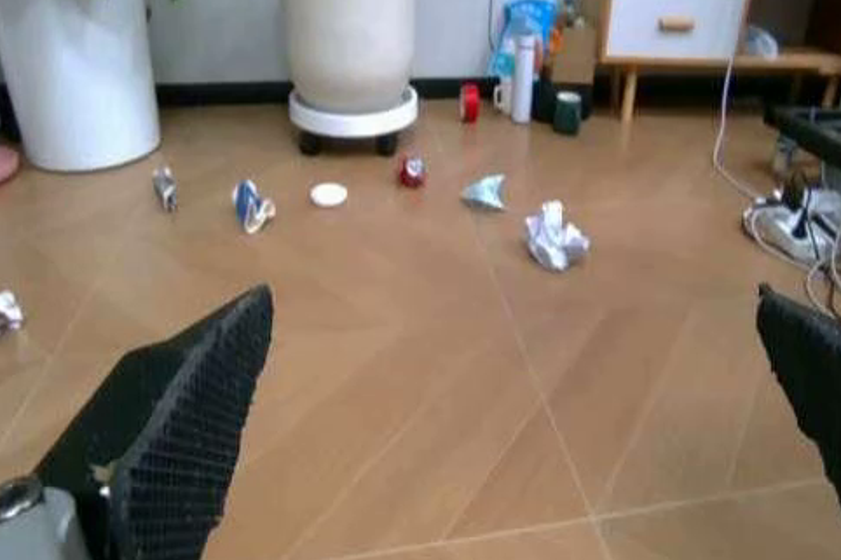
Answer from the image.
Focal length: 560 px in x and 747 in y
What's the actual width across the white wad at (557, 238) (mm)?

108 mm

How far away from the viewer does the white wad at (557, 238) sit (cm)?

118.3 cm

